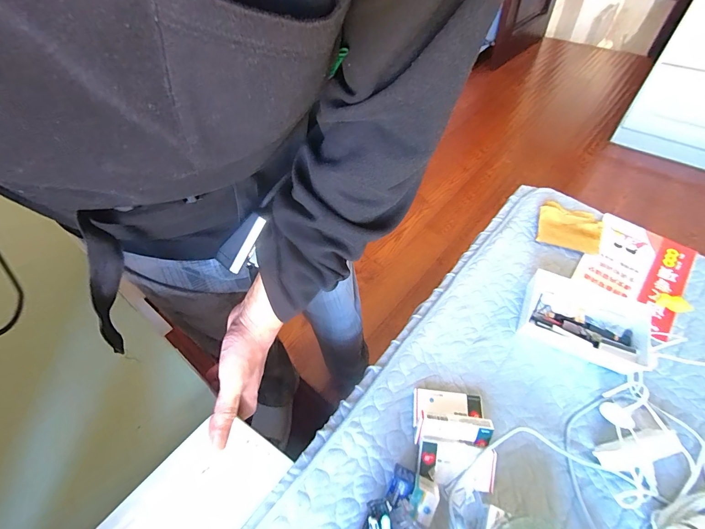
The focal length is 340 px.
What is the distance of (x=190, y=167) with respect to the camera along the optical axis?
23.6cm

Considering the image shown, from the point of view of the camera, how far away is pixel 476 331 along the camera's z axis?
28.74 inches

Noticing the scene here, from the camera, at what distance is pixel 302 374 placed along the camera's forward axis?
3.753 ft

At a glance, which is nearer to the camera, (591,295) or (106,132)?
(106,132)

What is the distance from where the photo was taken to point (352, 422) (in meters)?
0.612

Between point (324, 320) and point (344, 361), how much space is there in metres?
0.227

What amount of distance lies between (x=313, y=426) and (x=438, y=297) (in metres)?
0.610

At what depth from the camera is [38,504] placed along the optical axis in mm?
355

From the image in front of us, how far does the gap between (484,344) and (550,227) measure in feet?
1.226

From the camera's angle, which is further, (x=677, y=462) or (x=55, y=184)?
(x=677, y=462)

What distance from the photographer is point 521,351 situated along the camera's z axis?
0.699 m

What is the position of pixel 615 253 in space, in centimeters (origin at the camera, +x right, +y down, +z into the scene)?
(64.5, -2.6, 82.8)

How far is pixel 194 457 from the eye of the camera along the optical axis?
33.7 cm

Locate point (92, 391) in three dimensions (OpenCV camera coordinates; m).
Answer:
(-0.337, 0.164, 0.436)

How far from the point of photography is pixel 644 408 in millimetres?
600

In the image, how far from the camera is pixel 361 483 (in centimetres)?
56.8

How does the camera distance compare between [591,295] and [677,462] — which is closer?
[677,462]

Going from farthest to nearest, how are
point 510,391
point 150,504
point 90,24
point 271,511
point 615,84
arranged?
point 615,84
point 510,391
point 271,511
point 150,504
point 90,24

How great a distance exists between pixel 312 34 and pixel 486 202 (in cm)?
160.0

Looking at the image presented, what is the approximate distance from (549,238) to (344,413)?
646 millimetres

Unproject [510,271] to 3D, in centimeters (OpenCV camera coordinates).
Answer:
(38.1, 1.6, 81.4)

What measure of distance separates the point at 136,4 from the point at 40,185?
0.159 meters

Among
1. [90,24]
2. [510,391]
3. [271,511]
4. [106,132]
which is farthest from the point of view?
[510,391]
